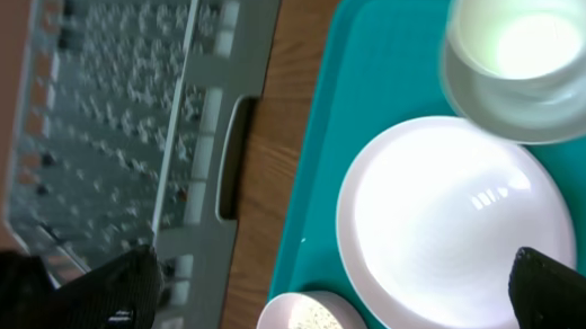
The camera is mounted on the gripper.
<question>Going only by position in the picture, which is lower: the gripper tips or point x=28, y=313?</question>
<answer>point x=28, y=313</answer>
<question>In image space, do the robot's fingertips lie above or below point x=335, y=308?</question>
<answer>above</answer>
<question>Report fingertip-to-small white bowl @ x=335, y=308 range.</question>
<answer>10.2 inches</answer>
